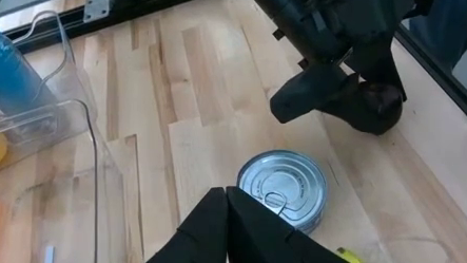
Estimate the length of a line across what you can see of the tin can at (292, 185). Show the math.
Real span ~ 8.2 cm
Endpoints: (253, 157), (322, 207)
Span in the image = sqrt((322 - 253)**2 + (207 - 157)**2) = 85 px
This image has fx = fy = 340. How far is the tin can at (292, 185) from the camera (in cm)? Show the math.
Distance = focal length * real span / span in the image = 340 * 8.2 / 85 = 32.8 cm
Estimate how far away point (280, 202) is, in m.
0.316
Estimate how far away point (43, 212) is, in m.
0.410
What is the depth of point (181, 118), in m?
0.449
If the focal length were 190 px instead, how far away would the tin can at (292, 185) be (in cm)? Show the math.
Distance = focal length * real span / span in the image = 190 * 8.2 / 85 = 18.3 cm
